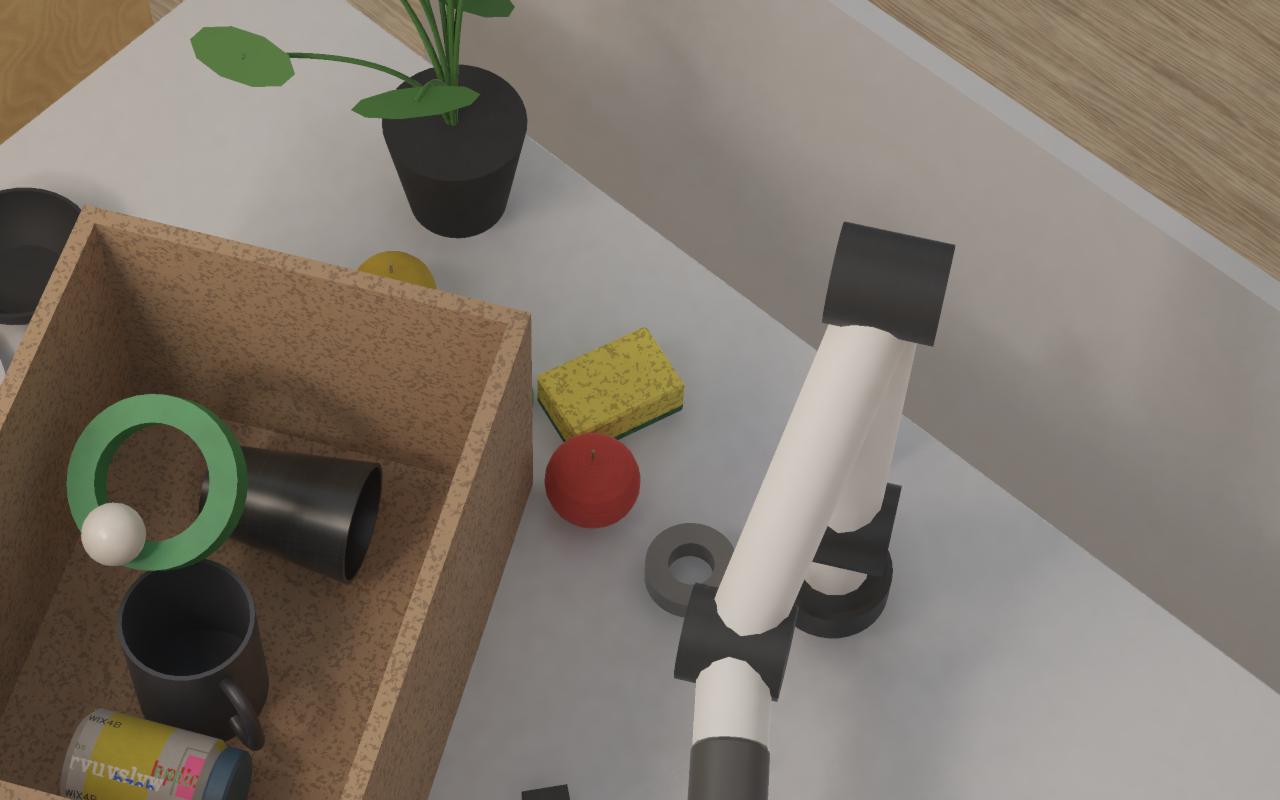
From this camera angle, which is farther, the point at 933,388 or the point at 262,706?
the point at 933,388

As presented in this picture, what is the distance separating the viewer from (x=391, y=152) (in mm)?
1946

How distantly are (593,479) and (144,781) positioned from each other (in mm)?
362

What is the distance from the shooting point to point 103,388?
6.088ft

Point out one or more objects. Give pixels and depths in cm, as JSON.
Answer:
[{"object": "cup", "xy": [309, 509], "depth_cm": 181.0}, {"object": "ball", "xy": [113, 534], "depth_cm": 169.7}]

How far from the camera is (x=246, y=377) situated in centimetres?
187.3

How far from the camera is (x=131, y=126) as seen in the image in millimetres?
2067

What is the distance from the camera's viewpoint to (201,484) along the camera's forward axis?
1.906 meters

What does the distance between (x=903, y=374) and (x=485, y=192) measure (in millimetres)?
439

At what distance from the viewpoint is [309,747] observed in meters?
1.806

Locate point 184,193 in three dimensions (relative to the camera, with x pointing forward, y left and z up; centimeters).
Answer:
(203.7, 33.9, 15.4)

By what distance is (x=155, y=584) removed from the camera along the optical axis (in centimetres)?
177.0

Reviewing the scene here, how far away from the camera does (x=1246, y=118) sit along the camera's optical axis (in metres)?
2.913

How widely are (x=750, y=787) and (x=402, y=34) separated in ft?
4.798

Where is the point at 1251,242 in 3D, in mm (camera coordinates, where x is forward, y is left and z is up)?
(2830, -633, 163)

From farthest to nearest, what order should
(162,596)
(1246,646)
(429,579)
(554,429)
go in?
1. (1246,646)
2. (554,429)
3. (162,596)
4. (429,579)

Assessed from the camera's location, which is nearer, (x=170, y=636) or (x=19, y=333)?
(x=170, y=636)

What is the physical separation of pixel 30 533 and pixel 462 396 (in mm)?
295
